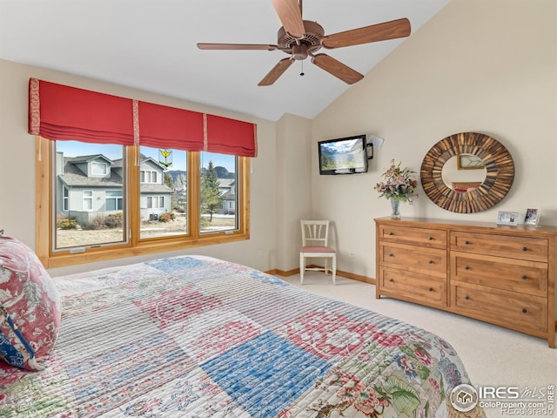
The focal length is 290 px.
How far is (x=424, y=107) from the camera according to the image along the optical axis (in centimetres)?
356

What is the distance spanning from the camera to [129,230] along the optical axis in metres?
3.23

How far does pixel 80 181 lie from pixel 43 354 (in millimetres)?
2425

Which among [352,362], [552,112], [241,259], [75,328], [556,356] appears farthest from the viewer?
[241,259]

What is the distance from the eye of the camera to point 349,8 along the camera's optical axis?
2928mm

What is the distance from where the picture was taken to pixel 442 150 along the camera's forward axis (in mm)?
3371

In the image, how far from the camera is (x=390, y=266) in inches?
134

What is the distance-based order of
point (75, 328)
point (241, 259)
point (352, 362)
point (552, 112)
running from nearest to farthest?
point (352, 362)
point (75, 328)
point (552, 112)
point (241, 259)

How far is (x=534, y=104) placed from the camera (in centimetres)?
283

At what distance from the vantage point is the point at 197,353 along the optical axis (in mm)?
1013

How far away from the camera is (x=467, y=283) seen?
2848mm

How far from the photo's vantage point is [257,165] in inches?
169

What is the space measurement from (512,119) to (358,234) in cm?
217

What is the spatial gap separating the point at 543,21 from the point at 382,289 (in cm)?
308

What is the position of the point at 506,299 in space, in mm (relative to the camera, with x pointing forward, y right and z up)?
(2629, 2038, -804)

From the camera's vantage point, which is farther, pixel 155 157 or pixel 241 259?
pixel 241 259

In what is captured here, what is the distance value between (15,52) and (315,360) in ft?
10.5

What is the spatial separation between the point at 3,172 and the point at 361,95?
4.03m

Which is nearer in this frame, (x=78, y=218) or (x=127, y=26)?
(x=127, y=26)

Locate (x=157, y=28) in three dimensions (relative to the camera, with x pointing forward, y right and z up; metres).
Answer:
(2.56, -1.05, 1.57)

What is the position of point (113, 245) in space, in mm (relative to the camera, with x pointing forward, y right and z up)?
(3141, -1758, -385)

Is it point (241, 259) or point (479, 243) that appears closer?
point (479, 243)

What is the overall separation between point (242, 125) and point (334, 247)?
2.27 meters
